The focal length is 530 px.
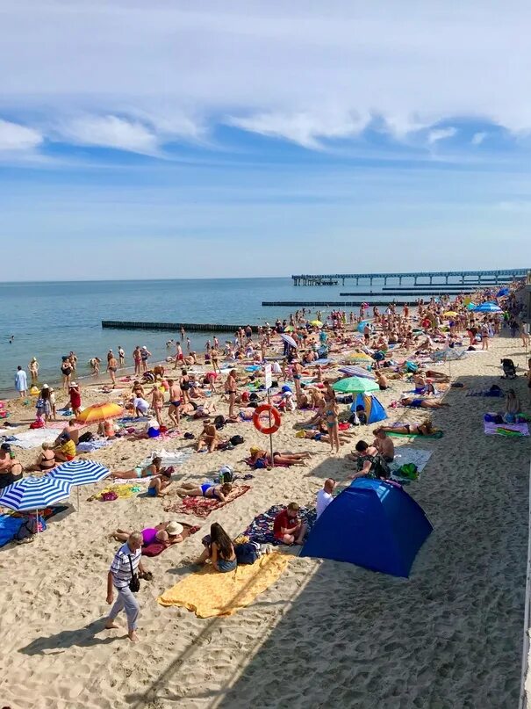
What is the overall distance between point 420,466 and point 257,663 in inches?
228

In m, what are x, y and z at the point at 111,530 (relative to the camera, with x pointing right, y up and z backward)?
(-2.41, -2.76, -8.30)

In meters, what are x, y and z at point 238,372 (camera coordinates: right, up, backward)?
(-1.19, -0.81, -23.23)

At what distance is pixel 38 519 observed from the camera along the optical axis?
8438 mm

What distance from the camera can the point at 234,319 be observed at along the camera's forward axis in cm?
6288

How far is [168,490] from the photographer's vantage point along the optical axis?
9.64 m

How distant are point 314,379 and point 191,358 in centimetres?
942

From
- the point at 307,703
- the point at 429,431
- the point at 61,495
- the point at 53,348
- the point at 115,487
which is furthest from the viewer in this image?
the point at 53,348

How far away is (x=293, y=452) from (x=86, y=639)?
635 centimetres

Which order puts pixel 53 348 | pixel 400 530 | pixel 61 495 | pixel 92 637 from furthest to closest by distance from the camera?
1. pixel 53 348
2. pixel 61 495
3. pixel 400 530
4. pixel 92 637

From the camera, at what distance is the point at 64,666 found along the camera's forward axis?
5.28m

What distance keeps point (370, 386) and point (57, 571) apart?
8.34m

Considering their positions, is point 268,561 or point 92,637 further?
point 268,561

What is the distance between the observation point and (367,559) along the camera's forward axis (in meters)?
6.64

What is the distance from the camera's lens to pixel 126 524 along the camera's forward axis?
27.8 feet

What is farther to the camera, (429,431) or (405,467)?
(429,431)

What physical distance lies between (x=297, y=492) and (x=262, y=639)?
3821 mm

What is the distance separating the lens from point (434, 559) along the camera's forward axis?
6789 mm

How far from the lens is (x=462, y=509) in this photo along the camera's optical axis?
816 centimetres

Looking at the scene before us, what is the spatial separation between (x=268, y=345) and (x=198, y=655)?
86.9 feet

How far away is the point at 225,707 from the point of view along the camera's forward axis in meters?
4.61

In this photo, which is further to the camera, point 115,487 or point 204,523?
point 115,487

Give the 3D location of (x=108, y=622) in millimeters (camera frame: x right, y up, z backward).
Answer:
(-1720, -2931, -5793)
